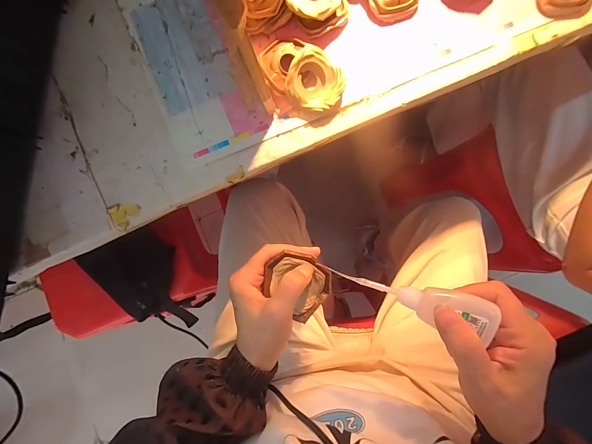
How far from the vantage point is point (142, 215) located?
0.260m

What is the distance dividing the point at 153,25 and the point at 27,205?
20.4 centimetres

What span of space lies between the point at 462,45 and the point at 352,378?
1.147ft

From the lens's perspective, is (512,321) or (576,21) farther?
(576,21)

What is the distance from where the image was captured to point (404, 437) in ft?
0.795

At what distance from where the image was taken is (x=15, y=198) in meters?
0.245

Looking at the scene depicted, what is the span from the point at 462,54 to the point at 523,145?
0.312 metres

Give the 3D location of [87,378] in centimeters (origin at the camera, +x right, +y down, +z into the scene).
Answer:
(-68.7, 51.4, 92.0)

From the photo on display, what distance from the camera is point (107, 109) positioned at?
262 millimetres

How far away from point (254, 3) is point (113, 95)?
0.506ft

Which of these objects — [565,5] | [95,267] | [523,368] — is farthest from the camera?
[95,267]

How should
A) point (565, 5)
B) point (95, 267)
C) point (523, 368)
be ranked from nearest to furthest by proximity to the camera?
1. point (523, 368)
2. point (565, 5)
3. point (95, 267)

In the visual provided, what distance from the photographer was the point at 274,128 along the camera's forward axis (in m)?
0.256

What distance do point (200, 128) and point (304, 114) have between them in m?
0.098

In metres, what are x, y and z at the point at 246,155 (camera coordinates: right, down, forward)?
(-0.046, -0.062, 0.259)

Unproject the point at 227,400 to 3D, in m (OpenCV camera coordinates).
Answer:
(-0.059, 0.151, 0.237)

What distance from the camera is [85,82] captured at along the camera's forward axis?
0.265 metres

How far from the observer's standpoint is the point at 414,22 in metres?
0.257

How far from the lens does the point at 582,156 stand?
0.409 m

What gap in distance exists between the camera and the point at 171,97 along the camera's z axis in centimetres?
26.1

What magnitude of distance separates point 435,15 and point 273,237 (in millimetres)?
305

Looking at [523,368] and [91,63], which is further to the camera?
[91,63]

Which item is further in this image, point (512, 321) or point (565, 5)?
point (565, 5)
